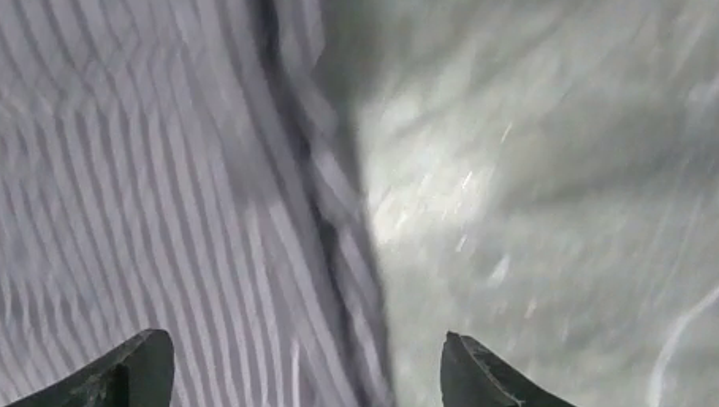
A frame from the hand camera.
foreground pick, the spot at x=624, y=391 vs the spot at x=582, y=130 = the spot at x=582, y=130
viewer distance to the spot at x=32, y=84 = 189 mm
the spot at x=198, y=317 distance from viewpoint = 219 mm
the spot at x=129, y=170 z-depth = 198 mm
more distant of the spot at x=404, y=30 / the spot at x=265, y=339 = the spot at x=265, y=339
measured distance the spot at x=265, y=339 to the spot at x=624, y=391 = 108 mm
dist the spot at x=32, y=84 to the spot at x=404, y=30 = 104 mm
